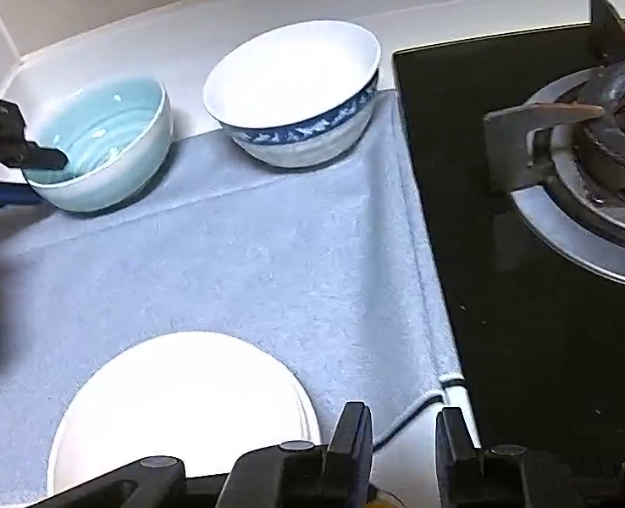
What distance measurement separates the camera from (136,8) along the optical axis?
56.3cm

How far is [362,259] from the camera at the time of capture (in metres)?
0.355

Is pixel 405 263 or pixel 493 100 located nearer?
pixel 405 263

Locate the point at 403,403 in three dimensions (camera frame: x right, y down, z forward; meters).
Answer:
(0.040, 0.066, 0.274)

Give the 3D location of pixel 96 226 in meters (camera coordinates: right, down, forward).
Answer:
(-0.159, -0.020, 0.445)

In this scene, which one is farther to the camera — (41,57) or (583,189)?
(41,57)

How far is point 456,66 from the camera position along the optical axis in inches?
18.32

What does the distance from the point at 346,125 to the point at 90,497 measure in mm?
332

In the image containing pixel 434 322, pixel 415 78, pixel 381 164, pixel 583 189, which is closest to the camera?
pixel 434 322

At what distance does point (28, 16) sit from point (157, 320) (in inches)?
15.37

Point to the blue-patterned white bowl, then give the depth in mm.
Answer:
[293,90], 443 mm

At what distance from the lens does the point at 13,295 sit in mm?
421

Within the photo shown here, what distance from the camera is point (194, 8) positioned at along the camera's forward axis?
1.813 ft

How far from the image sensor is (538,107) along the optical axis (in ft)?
1.022

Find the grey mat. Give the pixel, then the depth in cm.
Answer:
(242, 264), 38.0 cm

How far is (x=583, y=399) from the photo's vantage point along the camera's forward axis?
264mm

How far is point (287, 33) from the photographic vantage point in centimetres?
43.9

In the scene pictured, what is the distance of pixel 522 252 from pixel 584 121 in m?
0.084

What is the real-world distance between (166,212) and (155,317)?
9.1cm
